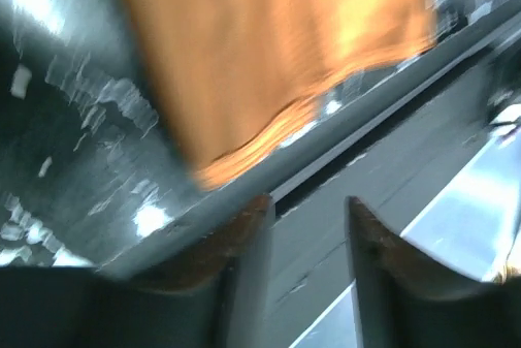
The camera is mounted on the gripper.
L/R offset to the large orange-brown soft cloth napkin at (261, 0) from the tips?
Answer: 2.1 cm to the left
